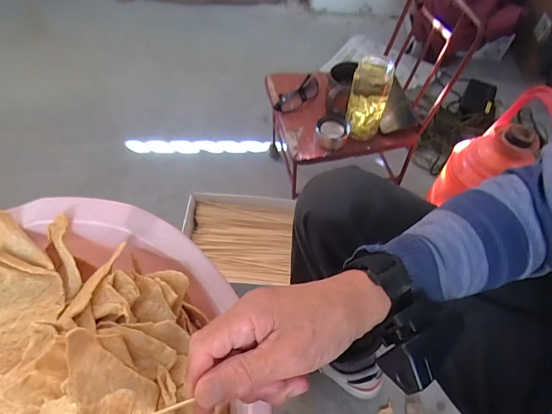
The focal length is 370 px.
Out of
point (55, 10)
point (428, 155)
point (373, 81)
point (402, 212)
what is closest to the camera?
point (402, 212)

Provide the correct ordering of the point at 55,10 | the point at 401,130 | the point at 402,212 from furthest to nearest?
the point at 55,10
the point at 401,130
the point at 402,212

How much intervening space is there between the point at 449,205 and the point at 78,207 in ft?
1.151

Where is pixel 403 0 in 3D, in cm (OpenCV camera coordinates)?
(55.5, -89.8, 162.6)

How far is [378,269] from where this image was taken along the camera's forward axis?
27.8 centimetres

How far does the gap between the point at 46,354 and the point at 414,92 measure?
130.7cm

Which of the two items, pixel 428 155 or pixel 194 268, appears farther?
pixel 428 155

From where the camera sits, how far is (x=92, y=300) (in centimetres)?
32.0

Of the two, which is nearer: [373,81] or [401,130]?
[373,81]

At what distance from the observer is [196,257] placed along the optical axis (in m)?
0.366

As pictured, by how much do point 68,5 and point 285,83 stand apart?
935 millimetres

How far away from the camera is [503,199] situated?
33.2 centimetres

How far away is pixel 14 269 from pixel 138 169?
2.293ft

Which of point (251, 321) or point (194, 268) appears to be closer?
point (251, 321)

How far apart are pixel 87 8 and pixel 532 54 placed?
160.3 cm

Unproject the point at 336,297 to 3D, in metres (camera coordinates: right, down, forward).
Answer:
(0.042, 0.062, 0.255)

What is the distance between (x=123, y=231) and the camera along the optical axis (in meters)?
0.363

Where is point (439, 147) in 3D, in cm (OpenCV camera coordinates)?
(48.2, -17.6, 110.2)

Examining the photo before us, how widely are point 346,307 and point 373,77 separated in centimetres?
52.8

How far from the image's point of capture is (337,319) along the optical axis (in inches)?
9.71

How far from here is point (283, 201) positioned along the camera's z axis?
83.2 centimetres

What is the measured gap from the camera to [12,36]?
1.270 m

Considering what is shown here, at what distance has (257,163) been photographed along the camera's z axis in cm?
105.8
